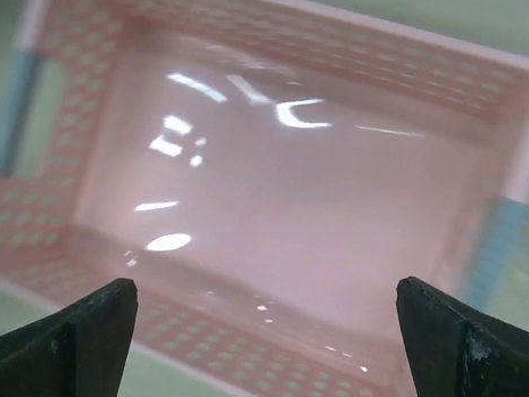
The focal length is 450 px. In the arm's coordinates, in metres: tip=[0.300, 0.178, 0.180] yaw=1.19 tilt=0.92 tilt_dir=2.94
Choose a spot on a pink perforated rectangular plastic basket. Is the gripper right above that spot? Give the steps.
Pink perforated rectangular plastic basket: at (263, 155)
Going straight down, the gripper lands at: (323, 262)
Offset right in the image ≈ -0.043 m
Offset up in the image ≈ 0.077 m
Image right, in the arm's axes = (cos(yaw), sin(yaw)) = (cos(1.19), sin(1.19)) = (0.372, 0.928)
Image up, in the arm's axes = (-sin(yaw), cos(yaw)) = (-0.928, 0.372)
Move = offset right · image right + offset up · image up = -0.043 · (0.372, 0.928) + 0.077 · (-0.928, 0.372) = (-0.087, -0.011) m
Goal = tip + move = (0.300, 0.178) + (-0.087, -0.011) = (0.213, 0.167) m
Length of the move = √((-0.087)² + (-0.011)²) = 0.088 m
Lined up (within 0.02 m)? 0.088 ≥ 0.02, so no
